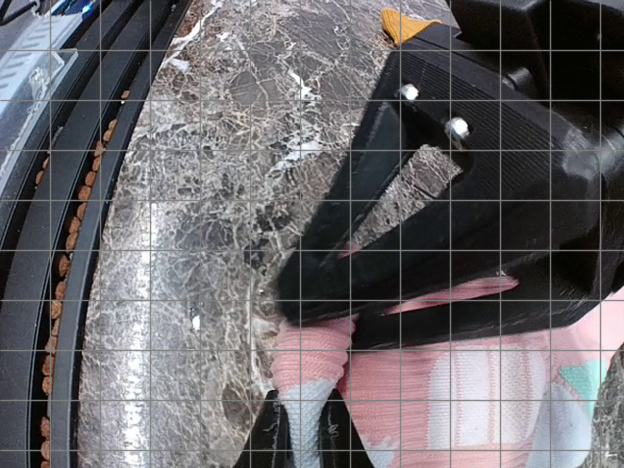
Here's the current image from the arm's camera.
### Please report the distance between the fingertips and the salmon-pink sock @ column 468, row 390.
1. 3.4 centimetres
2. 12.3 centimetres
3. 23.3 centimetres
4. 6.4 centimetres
4

